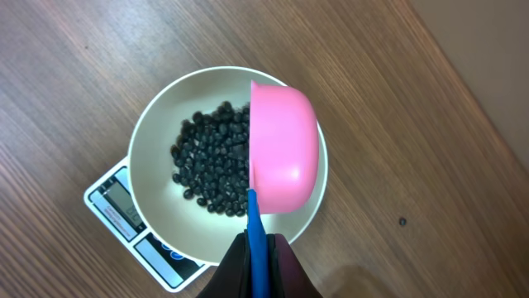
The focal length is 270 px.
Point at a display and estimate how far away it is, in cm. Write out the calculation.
Pixel: (118, 194)
Edge pixels: (111, 186), (141, 222)
Size in pixels = sqrt((141 - 111)**2 + (222 - 186)**2) = 47 px
Actual size ~ 5.1 cm
Distance from the camera = focal length * actual size / size in pixels = 270 * 5.1 / 47 = 29.3 cm
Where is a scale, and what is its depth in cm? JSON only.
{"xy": [173, 269], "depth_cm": 29.9}
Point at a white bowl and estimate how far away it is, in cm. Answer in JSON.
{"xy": [199, 233], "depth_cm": 25.5}
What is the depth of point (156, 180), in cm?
25.2
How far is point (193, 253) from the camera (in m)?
0.226
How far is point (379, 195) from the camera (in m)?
0.358
